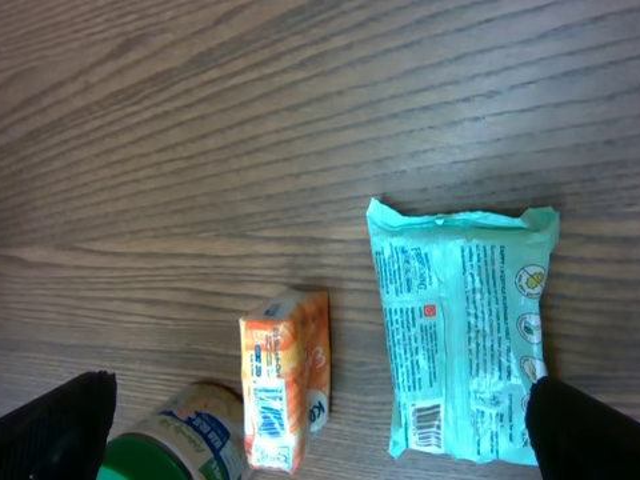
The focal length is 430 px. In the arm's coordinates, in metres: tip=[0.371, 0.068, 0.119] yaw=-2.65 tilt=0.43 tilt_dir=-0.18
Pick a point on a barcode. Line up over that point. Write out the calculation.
Barcode: pixel (268, 394)
Where the gripper would land: (402, 282)
Gap right in the picture ~ -0.053 m
Gap up in the picture ~ -0.050 m
Picture right, in the arm's axes = (cos(yaw), sin(yaw)) = (cos(-2.65), sin(-2.65)) = (-0.882, -0.472)
Picture up, in the arm's axes = (-sin(yaw), cos(yaw)) = (0.472, -0.882)
Move = gap right * picture right + gap up * picture up = -0.053 * (-0.882, -0.472) + (-0.050) * (0.472, -0.882) = (0.023, 0.069) m
Target = tip + move = (0.371, 0.068) + (0.023, 0.069) = (0.394, 0.137) m
Distance to move = sqrt(0.023**2 + 0.069**2) = 0.073 m
Lined up already (within 0.02 m)? 0.073 >= 0.02, so no
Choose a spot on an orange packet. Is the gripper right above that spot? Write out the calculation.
Orange packet: pixel (287, 326)
Where the gripper would land: (402, 282)
Gap right in the picture ~ -0.045 m
Gap up in the picture ~ -0.018 m
Picture right, in the arm's axes = (cos(yaw), sin(yaw)) = (cos(-2.65), sin(-2.65)) = (-0.882, -0.472)
Picture up, in the arm's axes = (-sin(yaw), cos(yaw)) = (0.472, -0.882)
Move = gap right * picture right + gap up * picture up = -0.045 * (-0.882, -0.472) + (-0.018) * (0.472, -0.882) = (0.031, 0.037) m
Target = tip + move = (0.371, 0.068) + (0.031, 0.037) = (0.402, 0.105) m
Distance to move = sqrt(0.031**2 + 0.037**2) = 0.048 m
Lined up (within 0.02 m)? 0.048 >= 0.02, so no
